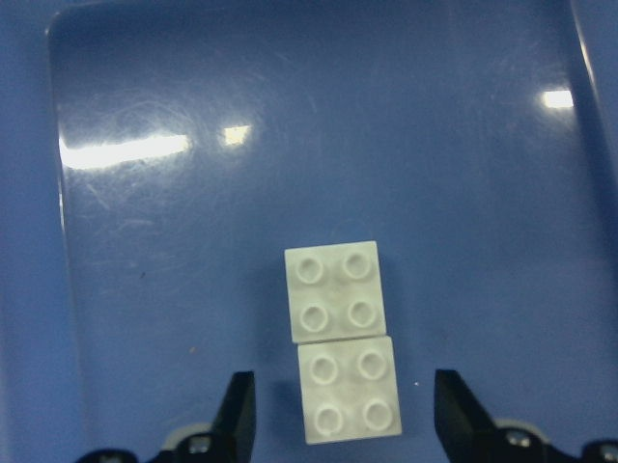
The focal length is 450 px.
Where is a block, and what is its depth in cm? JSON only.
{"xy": [349, 381], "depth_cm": 15.0}
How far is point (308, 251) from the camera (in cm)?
15.5
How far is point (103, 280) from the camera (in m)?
0.17
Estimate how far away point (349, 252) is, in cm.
15.5
